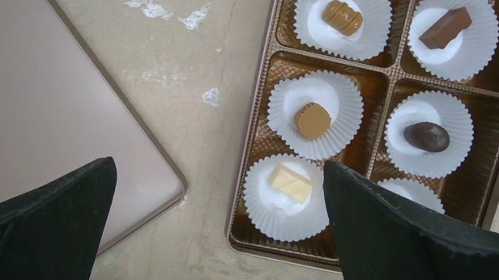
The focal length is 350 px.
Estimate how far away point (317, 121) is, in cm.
29.4
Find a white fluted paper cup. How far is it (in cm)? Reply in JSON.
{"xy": [313, 35], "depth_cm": 29.5}
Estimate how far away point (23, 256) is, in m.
0.083
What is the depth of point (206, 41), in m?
0.309
